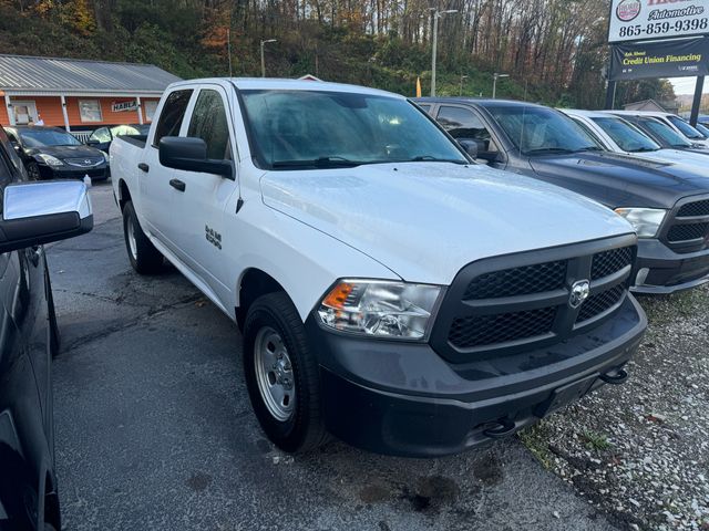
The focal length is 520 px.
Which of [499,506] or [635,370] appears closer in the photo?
[499,506]

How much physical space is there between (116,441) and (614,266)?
276cm

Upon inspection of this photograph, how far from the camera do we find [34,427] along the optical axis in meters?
1.48

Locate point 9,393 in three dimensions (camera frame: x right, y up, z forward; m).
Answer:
(-0.91, -0.34, 1.36)

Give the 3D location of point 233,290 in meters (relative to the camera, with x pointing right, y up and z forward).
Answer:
(-0.71, -0.15, 3.03)

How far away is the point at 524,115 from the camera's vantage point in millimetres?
5965

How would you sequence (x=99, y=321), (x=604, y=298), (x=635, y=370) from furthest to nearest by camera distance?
1. (x=99, y=321)
2. (x=635, y=370)
3. (x=604, y=298)

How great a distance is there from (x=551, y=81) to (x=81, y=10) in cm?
5568

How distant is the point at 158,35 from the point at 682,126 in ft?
120

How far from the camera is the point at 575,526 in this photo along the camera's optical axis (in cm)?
231

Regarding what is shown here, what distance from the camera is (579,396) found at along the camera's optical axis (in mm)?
2447

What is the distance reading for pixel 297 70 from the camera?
1784 inches

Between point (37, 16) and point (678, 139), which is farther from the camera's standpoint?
point (37, 16)

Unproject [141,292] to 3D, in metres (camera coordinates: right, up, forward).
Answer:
(-2.12, -0.27, 5.15)

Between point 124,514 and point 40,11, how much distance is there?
4061 cm

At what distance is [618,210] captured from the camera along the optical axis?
4453 mm

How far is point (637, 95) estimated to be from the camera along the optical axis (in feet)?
223

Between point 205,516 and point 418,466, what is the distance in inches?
42.0

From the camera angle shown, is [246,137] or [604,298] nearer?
[604,298]

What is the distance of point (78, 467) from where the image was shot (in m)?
2.61

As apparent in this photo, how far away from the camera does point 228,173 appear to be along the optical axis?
9.98 ft

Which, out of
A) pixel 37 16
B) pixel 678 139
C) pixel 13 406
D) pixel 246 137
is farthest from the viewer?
pixel 37 16

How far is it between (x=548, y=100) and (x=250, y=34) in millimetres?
36533
